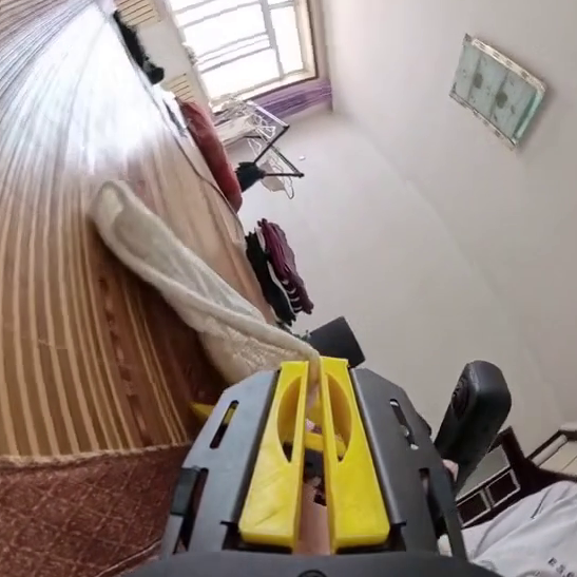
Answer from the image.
Between pixel [79, 554] and pixel [245, 122], the greater distance from the camera belongs to pixel [245, 122].
Pixel [91, 229] and pixel [348, 267] differ in depth, and the closer of them is pixel [91, 229].
Between pixel [272, 281] and pixel [448, 293], the object deeper in the scene is pixel [448, 293].
From the look of it, pixel [276, 265] is 5.3 ft from the camera.
